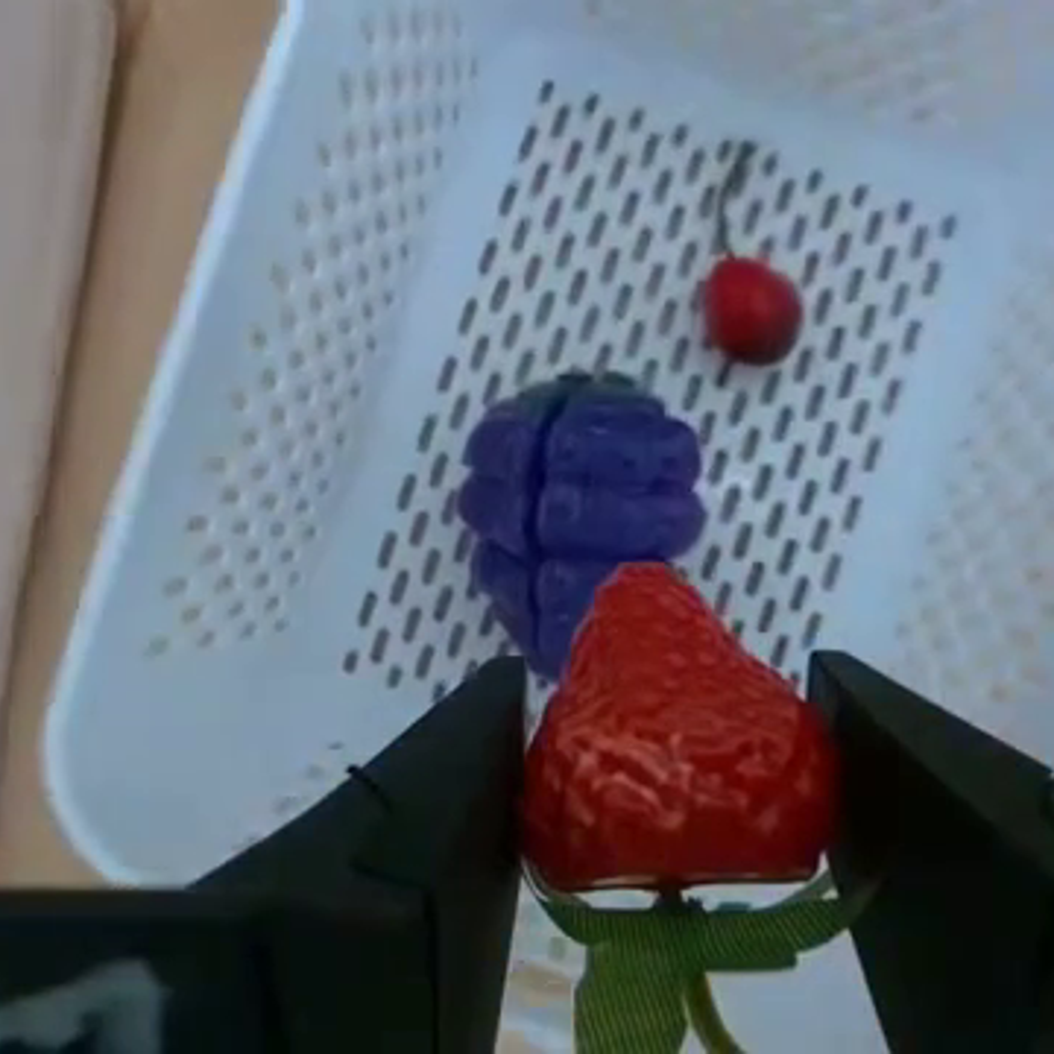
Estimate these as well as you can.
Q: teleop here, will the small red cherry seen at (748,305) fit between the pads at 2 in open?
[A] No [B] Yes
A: B
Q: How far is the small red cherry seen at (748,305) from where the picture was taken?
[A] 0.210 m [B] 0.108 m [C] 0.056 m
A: A
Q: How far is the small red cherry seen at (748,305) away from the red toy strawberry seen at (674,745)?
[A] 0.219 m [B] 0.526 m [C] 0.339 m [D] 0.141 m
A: D
